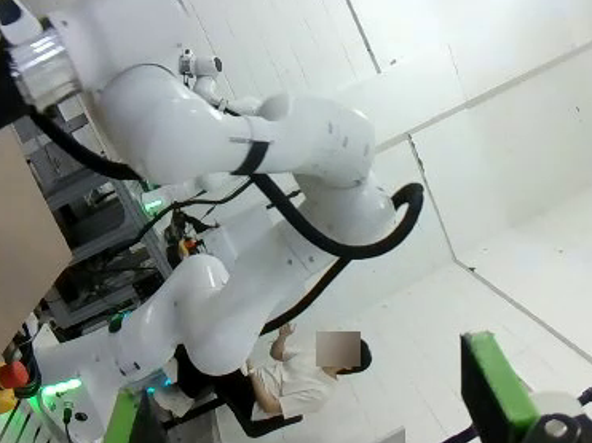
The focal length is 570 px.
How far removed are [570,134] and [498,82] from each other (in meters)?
0.85

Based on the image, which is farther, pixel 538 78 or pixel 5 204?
pixel 538 78

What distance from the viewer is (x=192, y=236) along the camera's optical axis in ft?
11.61

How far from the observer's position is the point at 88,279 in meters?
3.01

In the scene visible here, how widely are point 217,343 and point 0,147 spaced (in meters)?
0.54

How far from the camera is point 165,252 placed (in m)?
2.95

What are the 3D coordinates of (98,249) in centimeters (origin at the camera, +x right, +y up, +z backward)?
(-96.2, -14.0, -269.3)

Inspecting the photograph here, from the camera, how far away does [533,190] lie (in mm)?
4776

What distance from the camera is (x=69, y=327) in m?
2.92

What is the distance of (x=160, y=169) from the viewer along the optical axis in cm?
50.9

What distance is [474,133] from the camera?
4.62m

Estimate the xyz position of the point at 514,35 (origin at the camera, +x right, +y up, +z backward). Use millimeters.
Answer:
(1821, 1536, -4392)

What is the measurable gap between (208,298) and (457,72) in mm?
4029

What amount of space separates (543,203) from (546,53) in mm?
1321

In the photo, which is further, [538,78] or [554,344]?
[538,78]

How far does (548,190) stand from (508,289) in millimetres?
1450

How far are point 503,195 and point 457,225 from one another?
490 mm

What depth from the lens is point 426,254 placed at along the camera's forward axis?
4.69m

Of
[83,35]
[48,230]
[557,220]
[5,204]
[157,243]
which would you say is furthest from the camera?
[557,220]

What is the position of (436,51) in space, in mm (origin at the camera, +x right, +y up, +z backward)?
(1129, 1360, -4399)

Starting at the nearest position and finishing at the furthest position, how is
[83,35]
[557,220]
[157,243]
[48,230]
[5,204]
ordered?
[83,35] < [5,204] < [48,230] < [157,243] < [557,220]

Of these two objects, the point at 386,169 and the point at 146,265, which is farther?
the point at 386,169

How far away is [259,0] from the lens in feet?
13.71
